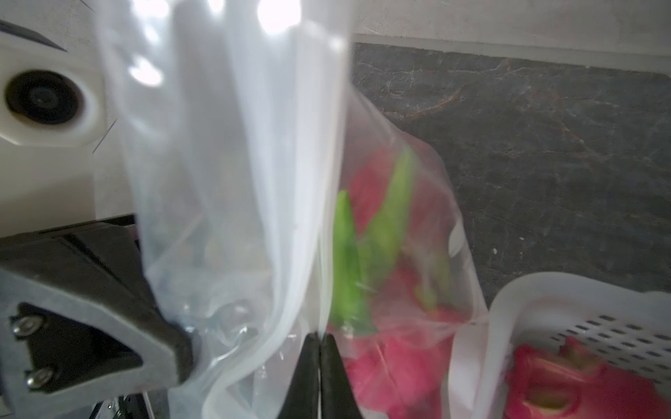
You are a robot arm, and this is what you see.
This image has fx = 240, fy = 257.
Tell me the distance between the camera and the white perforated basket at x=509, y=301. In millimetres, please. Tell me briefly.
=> About 147 mm from the camera.
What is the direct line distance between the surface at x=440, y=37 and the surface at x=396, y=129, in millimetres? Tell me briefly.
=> About 167 mm apart.
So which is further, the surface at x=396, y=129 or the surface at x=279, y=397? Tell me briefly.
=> That's the surface at x=396, y=129.
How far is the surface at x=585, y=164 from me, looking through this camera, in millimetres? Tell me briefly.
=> The surface at x=585, y=164 sits about 235 mm away.
